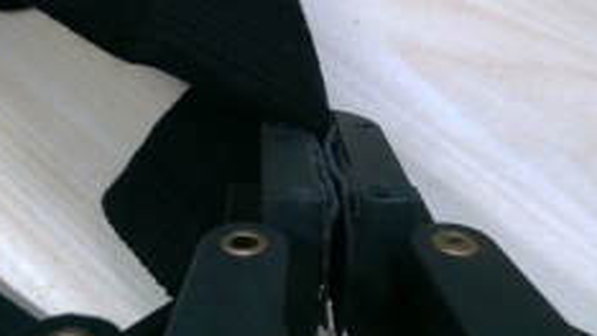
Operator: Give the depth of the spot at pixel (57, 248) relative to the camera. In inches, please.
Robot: 6.0 inches.
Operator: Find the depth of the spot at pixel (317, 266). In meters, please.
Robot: 0.083 meters.
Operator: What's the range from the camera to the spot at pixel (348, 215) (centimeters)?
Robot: 8.4 centimeters.
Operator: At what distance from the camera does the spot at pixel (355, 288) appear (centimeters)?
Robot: 8.2 centimeters.
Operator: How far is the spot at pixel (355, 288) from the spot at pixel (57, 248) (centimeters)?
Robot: 10.2 centimeters.
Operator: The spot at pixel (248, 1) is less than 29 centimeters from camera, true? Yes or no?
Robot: Yes.
